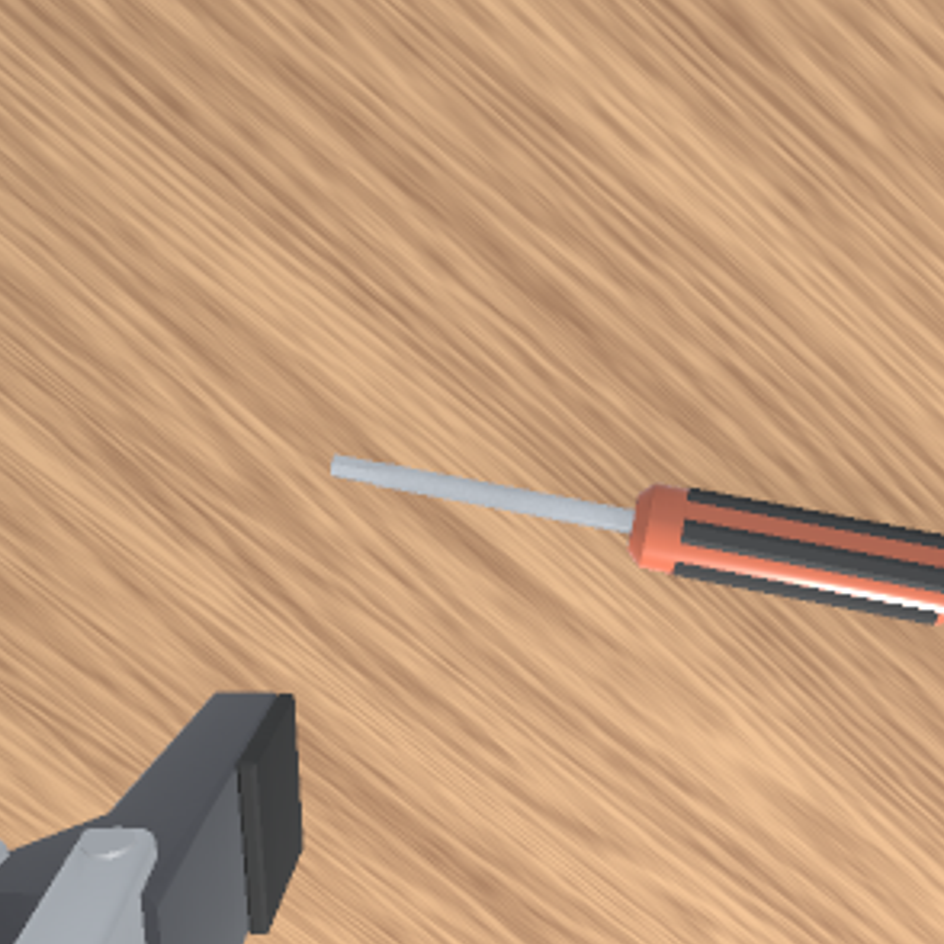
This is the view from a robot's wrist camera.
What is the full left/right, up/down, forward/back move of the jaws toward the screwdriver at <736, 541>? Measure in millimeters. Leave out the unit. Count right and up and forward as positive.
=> 25, 5, 90
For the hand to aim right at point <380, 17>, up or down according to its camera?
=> up
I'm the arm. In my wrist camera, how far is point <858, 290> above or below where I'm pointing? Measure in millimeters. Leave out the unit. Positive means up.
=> 54
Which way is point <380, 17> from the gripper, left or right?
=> left
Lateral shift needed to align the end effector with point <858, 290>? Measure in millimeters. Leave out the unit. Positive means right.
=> 49
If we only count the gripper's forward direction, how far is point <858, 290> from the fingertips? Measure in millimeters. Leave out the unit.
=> 101
